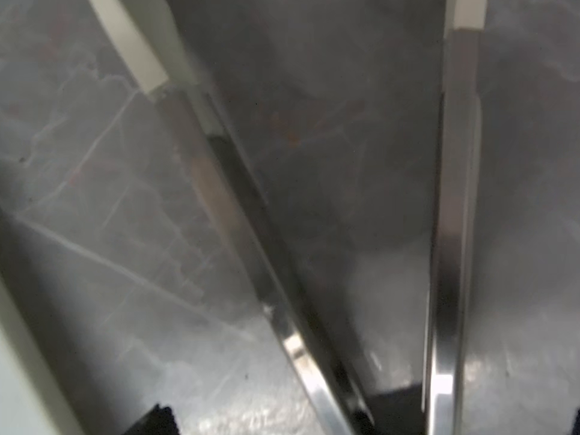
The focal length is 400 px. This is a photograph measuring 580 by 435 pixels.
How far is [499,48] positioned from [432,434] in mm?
99

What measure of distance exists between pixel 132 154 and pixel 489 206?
0.101m

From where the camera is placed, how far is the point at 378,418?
12.5 cm

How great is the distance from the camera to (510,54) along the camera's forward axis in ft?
0.324

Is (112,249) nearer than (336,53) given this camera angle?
No

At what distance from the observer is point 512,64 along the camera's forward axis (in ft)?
0.325

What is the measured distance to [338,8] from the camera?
10.5cm

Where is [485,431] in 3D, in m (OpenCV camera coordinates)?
(0.062, 0.063, 0.120)

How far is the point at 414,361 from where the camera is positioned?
12.0 centimetres

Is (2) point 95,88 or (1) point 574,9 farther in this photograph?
(2) point 95,88

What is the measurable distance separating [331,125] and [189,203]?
0.045 m

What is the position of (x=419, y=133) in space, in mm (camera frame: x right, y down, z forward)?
(36, -22, 107)

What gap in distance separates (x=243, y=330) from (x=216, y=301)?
1.1cm

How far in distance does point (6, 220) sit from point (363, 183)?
0.101 m

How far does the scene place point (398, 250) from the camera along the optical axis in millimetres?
114

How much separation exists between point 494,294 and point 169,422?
9.0cm

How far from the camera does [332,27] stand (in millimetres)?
106

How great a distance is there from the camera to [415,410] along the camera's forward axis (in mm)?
123

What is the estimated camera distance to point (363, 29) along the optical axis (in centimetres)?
10.5

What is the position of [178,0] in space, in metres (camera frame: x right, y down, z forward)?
(-0.028, -0.054, 0.112)
